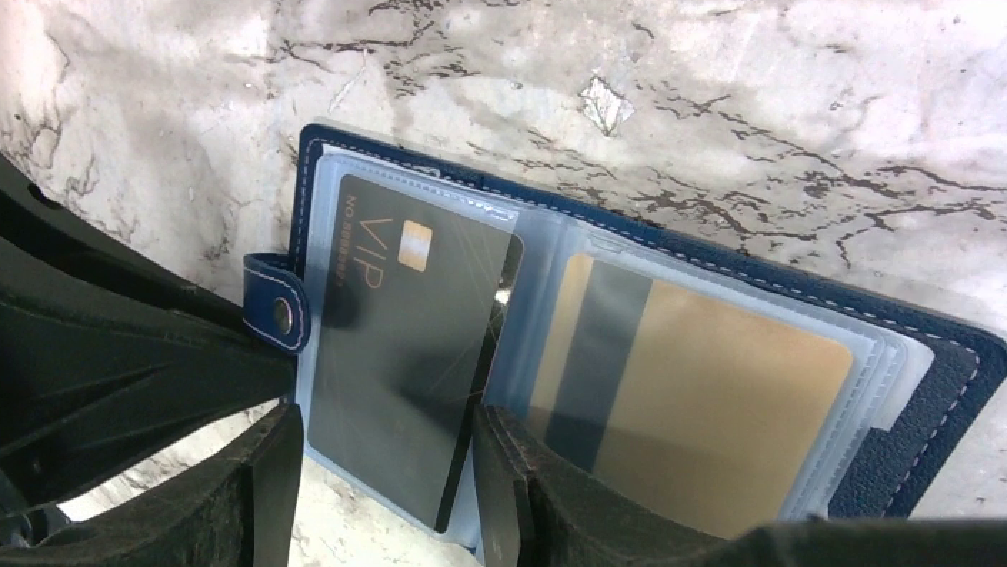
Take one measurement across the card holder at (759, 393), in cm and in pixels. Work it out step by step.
Physical size ≈ 14.3 cm
Edge pixels: (294, 301), (919, 497)
Apparent size = √((919 - 294)² + (497 - 301)²) = 655 px
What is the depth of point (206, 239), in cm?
21.4
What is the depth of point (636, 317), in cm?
12.9
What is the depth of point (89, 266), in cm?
16.2
